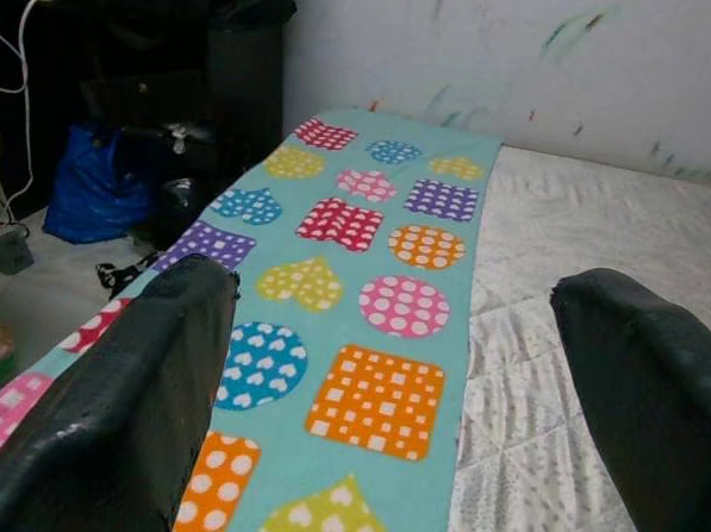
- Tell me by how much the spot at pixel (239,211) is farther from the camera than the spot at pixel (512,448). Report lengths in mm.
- 345 mm.
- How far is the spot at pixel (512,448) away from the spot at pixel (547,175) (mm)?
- 790 mm.
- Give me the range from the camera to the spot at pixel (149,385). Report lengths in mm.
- 62 mm.
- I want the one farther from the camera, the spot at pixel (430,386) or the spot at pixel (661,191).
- The spot at pixel (661,191).
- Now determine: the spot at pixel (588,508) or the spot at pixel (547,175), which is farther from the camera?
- The spot at pixel (547,175).
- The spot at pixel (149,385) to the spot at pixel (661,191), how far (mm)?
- 1328 mm.
